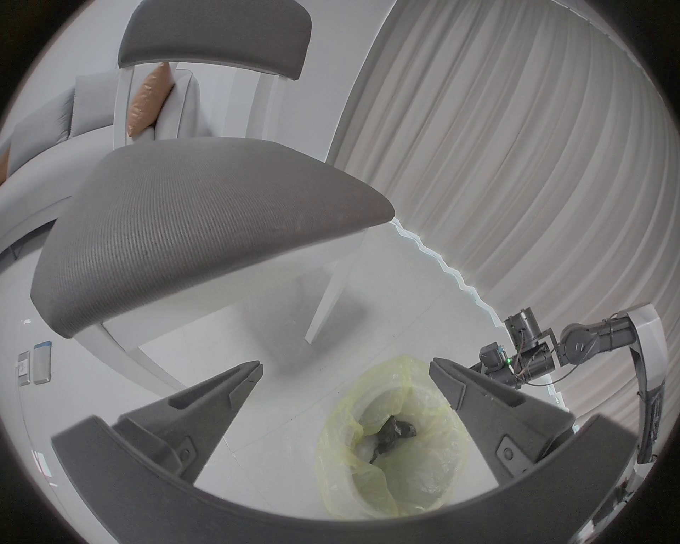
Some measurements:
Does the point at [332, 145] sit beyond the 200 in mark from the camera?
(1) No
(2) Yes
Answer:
1
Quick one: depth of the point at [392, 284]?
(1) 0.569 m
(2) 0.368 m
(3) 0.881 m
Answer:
3
